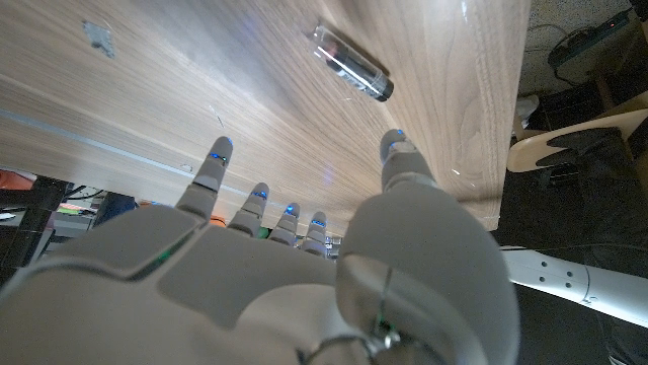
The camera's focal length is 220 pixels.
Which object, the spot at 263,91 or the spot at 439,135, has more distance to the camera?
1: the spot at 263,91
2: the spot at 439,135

2

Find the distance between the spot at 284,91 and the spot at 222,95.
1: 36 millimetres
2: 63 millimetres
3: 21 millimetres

2

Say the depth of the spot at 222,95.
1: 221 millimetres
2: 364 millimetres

1

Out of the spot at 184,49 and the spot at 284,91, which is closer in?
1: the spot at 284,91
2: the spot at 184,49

2

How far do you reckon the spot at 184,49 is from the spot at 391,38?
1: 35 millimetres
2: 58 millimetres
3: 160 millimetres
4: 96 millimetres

3

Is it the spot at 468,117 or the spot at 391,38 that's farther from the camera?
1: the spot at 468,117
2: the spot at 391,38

1

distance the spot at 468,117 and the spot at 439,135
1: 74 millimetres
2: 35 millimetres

2

